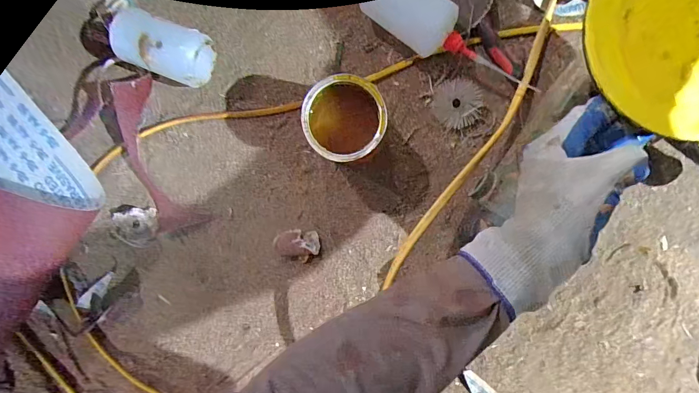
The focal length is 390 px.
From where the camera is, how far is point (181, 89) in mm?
432

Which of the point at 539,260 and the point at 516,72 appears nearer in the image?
the point at 539,260

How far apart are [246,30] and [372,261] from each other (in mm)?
283

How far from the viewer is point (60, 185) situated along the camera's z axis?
0.427 m

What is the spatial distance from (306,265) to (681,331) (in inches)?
15.41

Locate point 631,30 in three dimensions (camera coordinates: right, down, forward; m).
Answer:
(0.196, -0.115, 0.265)

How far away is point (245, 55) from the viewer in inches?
16.84

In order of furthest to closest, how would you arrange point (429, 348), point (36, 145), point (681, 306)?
point (36, 145) → point (681, 306) → point (429, 348)

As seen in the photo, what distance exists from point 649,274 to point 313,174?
0.361 meters

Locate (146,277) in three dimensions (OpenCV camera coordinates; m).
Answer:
(-0.223, 0.089, 0.432)

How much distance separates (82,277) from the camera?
44.2 centimetres

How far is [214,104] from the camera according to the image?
42.8cm

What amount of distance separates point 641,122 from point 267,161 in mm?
332

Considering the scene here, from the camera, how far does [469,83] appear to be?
0.396 m

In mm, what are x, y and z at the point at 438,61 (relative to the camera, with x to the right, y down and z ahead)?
(92, -138, 400)

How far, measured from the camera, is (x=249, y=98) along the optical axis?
0.425m

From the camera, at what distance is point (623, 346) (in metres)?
0.385

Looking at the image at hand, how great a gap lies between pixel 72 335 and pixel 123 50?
0.318 meters

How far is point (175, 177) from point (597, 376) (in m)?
0.494

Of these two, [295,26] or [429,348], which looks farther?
[295,26]

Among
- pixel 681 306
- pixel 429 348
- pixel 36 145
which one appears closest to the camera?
pixel 429 348

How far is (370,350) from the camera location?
0.225 m
